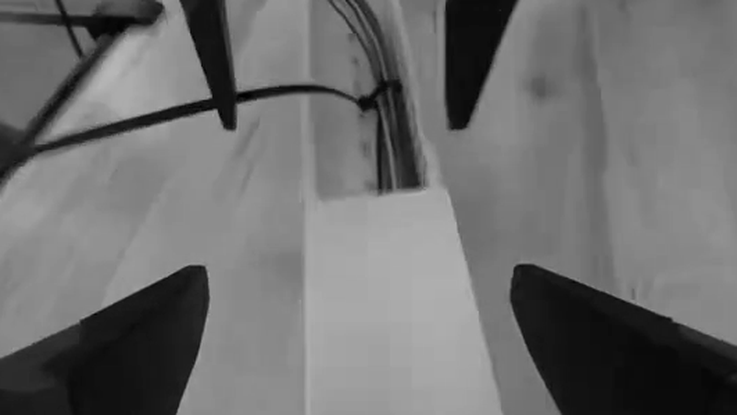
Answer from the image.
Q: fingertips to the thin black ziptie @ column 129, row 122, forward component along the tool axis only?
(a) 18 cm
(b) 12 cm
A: a
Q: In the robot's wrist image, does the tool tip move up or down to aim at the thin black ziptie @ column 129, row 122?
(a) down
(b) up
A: b
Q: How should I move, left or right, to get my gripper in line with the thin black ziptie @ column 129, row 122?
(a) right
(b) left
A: b
